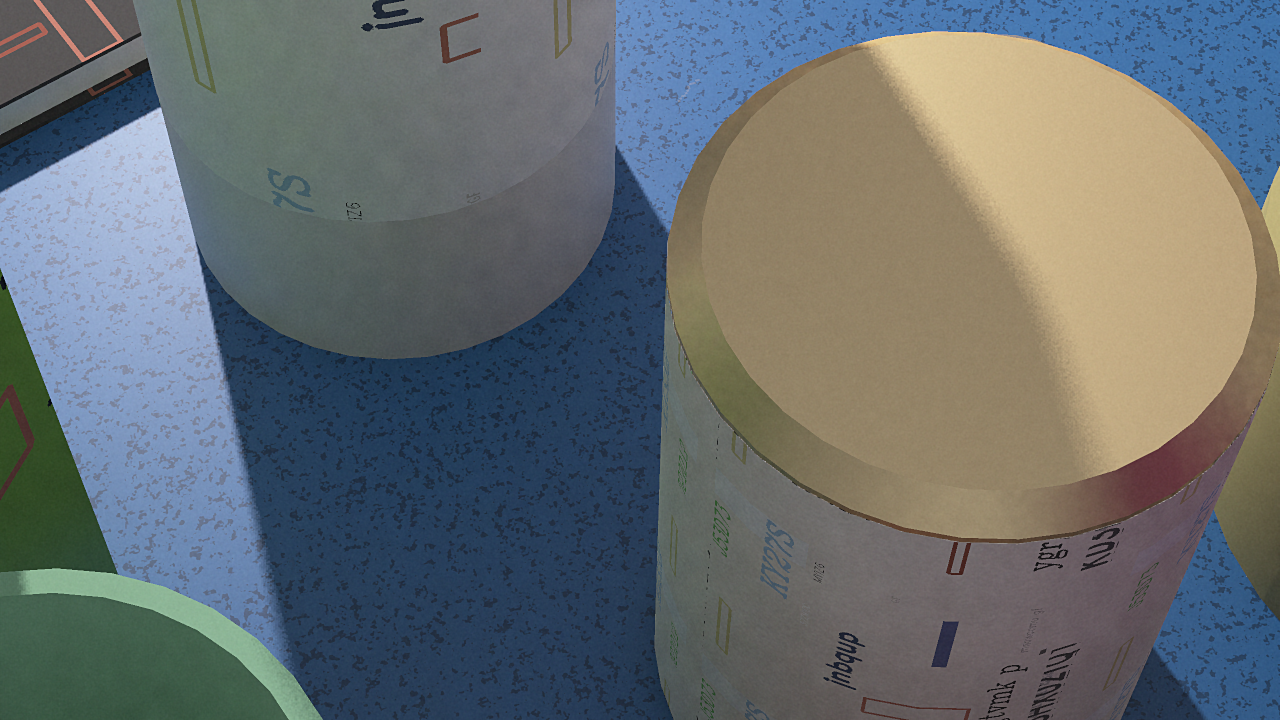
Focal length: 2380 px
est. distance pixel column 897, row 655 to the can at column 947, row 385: 40 millimeters
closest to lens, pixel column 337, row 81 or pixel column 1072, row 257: pixel column 1072, row 257
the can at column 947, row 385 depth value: 273 millimeters
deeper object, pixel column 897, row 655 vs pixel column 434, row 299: pixel column 434, row 299
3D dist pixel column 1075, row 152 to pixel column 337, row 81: 110 millimeters
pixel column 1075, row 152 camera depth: 291 millimeters
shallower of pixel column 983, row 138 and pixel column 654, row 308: pixel column 983, row 138
